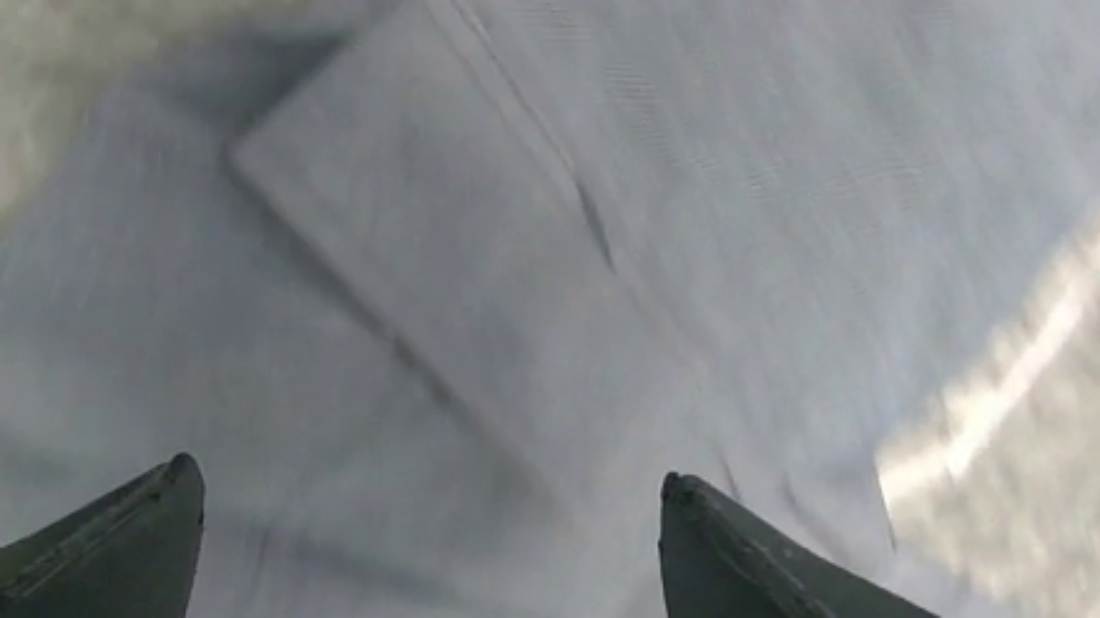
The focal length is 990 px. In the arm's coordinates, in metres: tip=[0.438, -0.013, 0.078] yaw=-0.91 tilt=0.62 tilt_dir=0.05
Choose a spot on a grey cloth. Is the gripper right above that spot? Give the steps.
Grey cloth: at (679, 184)
Spot straight below the gripper: (322, 349)
Offset right in the picture ≈ 0.083 m
Offset up in the picture ≈ 0.030 m
Picture right, in the arm's axes = (cos(yaw), sin(yaw)) = (cos(-0.91), sin(-0.91)) = (0.614, -0.790)
Picture up, in the arm's axes = (-sin(yaw), cos(yaw)) = (0.790, 0.614)
Move = offset right × picture right + offset up × picture up = 0.083 × (0.614, -0.790) + 0.030 × (0.790, 0.614) = (0.075, -0.047) m
Goal = tip + move = (0.438, -0.013) + (0.075, -0.047) = (0.513, -0.060) m
Distance to move = √(0.075² + (-0.047)²) = 0.089 m
Lined up (within 0.02 m)? 0.089 ≥ 0.02, so no
